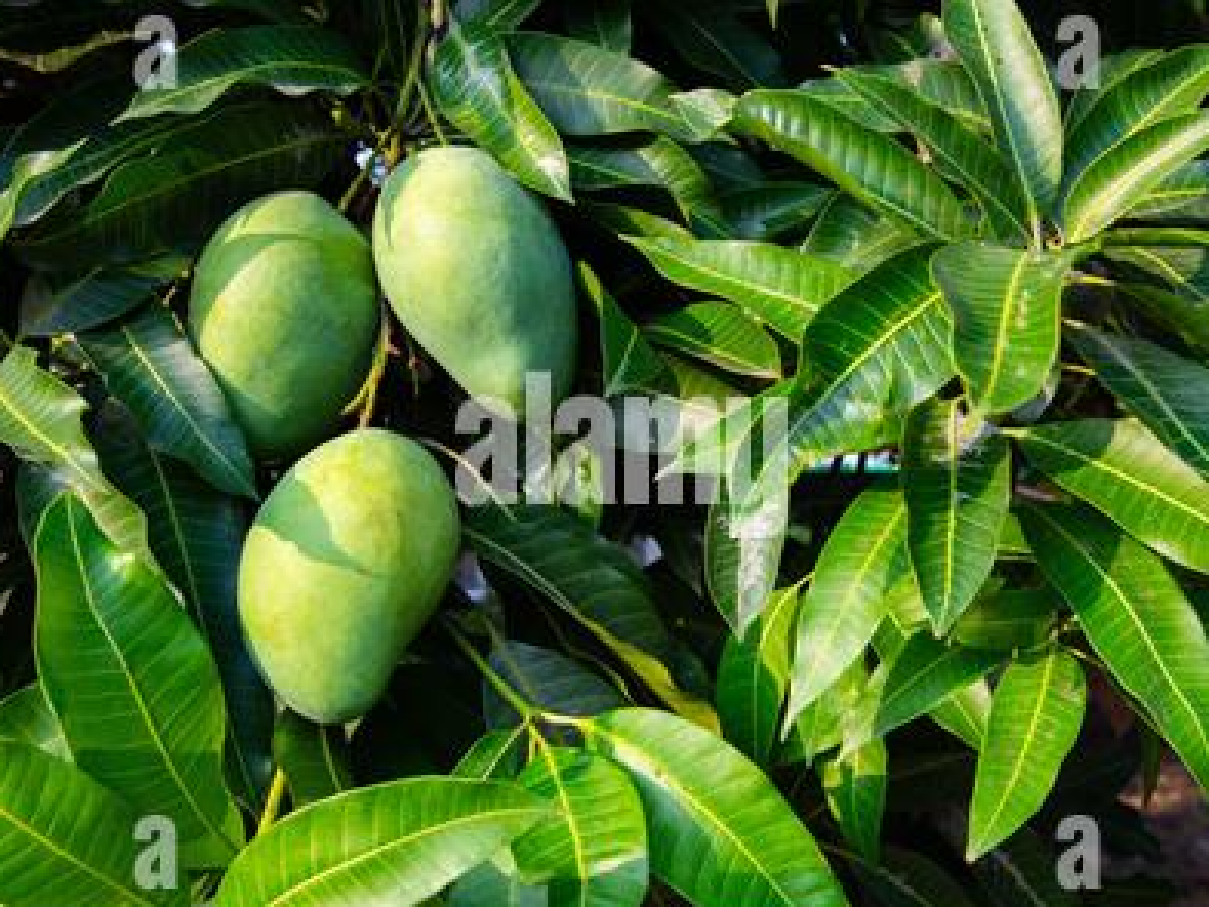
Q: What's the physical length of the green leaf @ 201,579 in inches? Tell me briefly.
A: Looks like 6.6 in.
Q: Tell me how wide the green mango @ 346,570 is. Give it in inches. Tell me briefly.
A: It's about 3.0 in across.
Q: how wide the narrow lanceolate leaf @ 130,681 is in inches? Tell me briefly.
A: I'd put it at 2.3 in.
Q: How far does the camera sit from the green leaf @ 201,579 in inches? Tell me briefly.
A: I'd say 35.7 in.
